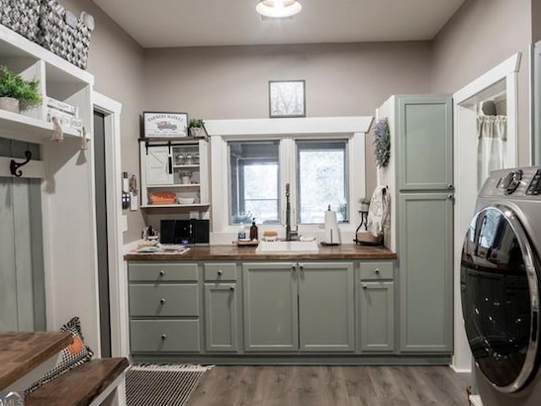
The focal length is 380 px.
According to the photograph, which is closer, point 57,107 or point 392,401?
point 57,107

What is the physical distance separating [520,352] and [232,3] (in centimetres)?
269

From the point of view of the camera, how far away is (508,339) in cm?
126

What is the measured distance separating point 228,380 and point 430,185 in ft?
6.93

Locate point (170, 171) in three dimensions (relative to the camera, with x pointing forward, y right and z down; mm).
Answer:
(3510, -915, -286)

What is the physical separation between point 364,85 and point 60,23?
2567 mm

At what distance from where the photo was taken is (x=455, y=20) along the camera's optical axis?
289 cm

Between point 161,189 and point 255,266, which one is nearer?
point 255,266

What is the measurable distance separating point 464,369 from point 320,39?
9.77ft

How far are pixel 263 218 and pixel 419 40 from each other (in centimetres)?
220

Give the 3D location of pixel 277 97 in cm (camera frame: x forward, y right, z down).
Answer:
(359, 7, -99)

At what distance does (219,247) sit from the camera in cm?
348

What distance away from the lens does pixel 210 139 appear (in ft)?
11.9

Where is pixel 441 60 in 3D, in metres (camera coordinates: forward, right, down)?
(3.20, 1.46, -1.21)

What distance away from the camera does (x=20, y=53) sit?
1586 millimetres

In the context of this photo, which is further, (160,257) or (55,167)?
(160,257)

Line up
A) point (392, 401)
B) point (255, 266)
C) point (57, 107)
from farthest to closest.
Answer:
point (255, 266)
point (392, 401)
point (57, 107)

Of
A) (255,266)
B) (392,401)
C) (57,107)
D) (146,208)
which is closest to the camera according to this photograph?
(57,107)

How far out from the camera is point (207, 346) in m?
3.06

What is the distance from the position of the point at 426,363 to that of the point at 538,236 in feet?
7.38

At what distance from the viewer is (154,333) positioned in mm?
3086

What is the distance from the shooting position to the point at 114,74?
118 inches

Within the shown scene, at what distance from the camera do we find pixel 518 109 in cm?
198
